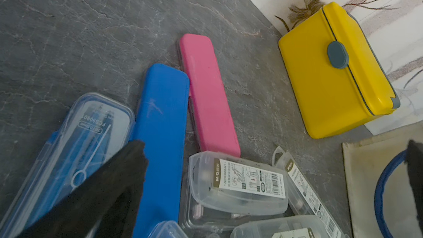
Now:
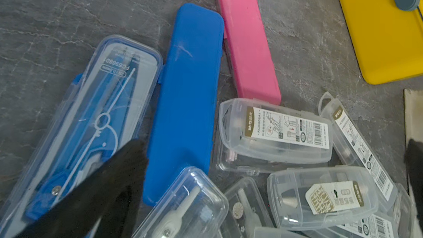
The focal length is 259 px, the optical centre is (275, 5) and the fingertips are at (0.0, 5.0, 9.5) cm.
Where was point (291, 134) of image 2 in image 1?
[253, 184]
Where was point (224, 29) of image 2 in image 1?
[189, 87]
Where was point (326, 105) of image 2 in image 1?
[279, 159]
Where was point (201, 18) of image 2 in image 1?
[169, 76]
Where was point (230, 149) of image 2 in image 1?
[198, 202]
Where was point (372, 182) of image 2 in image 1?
[323, 230]
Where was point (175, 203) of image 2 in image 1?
out of view
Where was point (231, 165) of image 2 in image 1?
[198, 221]
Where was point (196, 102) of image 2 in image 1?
[166, 157]
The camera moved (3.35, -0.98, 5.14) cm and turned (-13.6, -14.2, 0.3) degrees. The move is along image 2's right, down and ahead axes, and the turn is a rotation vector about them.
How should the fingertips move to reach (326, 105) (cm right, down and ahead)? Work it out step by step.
Match in image 1: (279, 159)
Lens distortion: small, but non-square pixels can throw off triangulation
Estimated depth ≈ 33.6 cm
Right of the camera ≈ 6.6 cm
Down from the camera ≈ 12.2 cm
Offset = (right, down, depth) - fingertips = (6.6, 12.2, 33.6) - (0.0, 5.0, 9.5) = (6.6, 7.2, 24.1) cm
Would the fingertips close on that exact spot? no
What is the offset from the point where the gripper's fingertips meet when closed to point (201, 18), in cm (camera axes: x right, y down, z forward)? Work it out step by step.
Match in image 1: (169, 76)
Lens distortion: small
Corrected for the turn = (169, 76) rotated by (13.6, 14.2, -0.3) degrees = (241, 10)
Disparity in x = 241 - 201 = 40 px
Pixels from centre = 241 - 275 = -34 px
Depth = (focal length × move right - pixels from centre × move ahead) / disparity = (259 × 3.35 - (-34) × 5.14) / 40 = (867.65 - (-174.76)) / 40 = 1042.41 / 40 = 26.1 cm
Right of the camera = (x - centre x) × depth / focal length = (201 - 275) × 26.1 / 259 = -7.5 cm
Down from the camera = (y - centre y) × depth / focal length = (18 - 5) × 26.1 / 259 = 1.3 cm
Offset = (right, down, depth) - fingertips = (-7.5, 1.3, 26.1) - (0.0, 5.0, 9.5) = (-7.5, -3.7, 16.6) cm
Would the fingertips close on that exact spot? no
